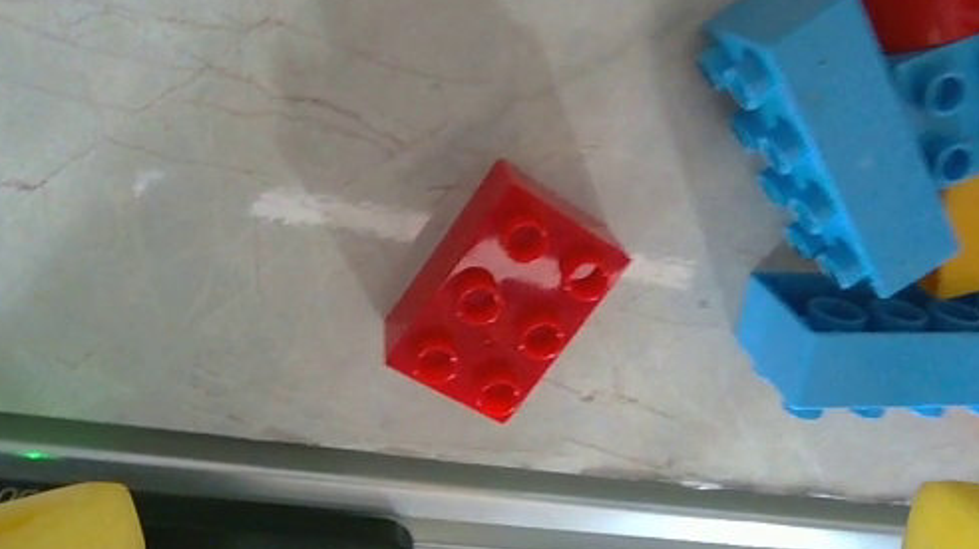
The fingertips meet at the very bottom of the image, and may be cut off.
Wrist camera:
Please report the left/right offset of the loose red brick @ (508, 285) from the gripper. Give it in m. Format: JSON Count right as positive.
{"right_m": -0.002}
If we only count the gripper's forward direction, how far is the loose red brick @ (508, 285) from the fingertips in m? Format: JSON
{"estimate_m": 0.072}
